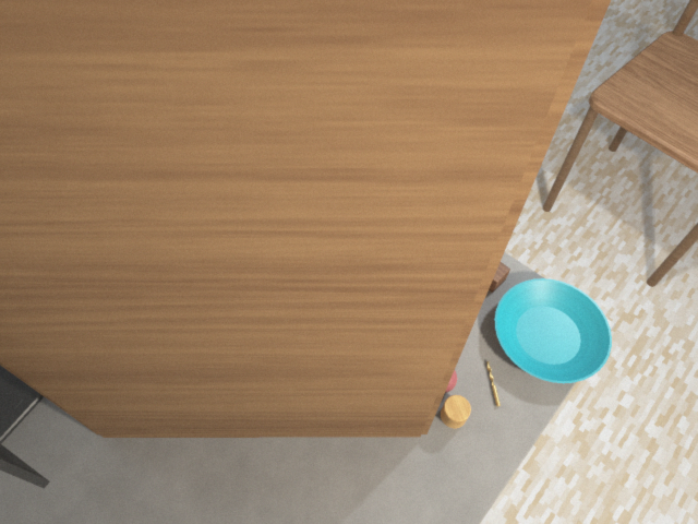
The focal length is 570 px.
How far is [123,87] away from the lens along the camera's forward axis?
0.806ft

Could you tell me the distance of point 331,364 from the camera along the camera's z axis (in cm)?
51.4

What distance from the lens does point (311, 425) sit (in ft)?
2.222

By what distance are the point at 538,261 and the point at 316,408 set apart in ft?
4.172

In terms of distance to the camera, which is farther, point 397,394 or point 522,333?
point 522,333

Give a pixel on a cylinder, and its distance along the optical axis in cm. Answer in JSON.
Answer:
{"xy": [455, 412], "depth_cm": 70.7}

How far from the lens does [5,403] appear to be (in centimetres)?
73.7

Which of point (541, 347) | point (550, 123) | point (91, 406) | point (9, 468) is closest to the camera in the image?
point (550, 123)

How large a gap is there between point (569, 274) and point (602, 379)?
329mm

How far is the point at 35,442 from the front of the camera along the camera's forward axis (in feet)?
2.362

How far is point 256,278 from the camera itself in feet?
1.262

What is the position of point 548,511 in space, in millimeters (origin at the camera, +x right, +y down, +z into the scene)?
(475, 595, 1352)

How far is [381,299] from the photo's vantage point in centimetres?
41.0

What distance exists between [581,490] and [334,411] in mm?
1024

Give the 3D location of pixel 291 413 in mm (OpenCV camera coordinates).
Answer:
(-64, 170, 637)

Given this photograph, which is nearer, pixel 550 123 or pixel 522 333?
pixel 550 123

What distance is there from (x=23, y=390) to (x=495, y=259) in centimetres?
66.7

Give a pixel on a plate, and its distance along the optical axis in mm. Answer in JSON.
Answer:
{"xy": [553, 331], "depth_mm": 797}

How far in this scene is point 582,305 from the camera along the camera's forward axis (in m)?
0.804
